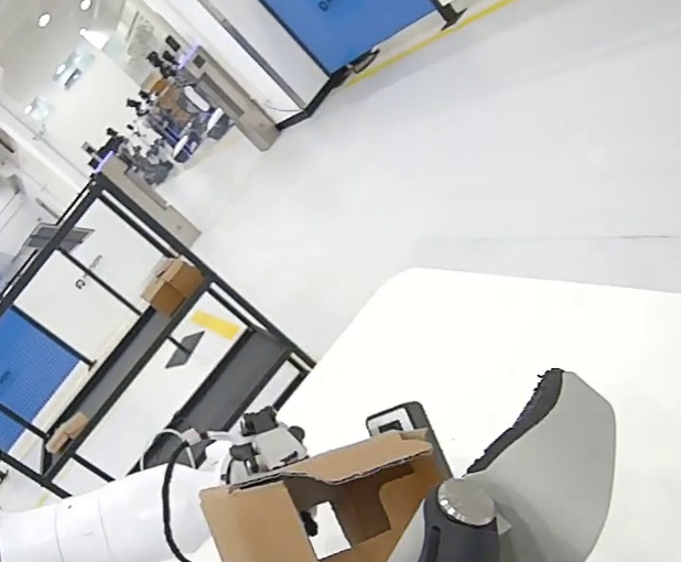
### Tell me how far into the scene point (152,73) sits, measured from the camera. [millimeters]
4804 millimeters

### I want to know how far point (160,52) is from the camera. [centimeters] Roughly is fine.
476 centimeters

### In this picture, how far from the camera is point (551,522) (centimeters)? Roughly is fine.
9 centimeters

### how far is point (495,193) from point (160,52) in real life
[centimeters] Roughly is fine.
392 centimeters

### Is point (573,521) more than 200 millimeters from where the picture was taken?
Nope

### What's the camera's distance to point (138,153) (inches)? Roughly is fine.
185 inches

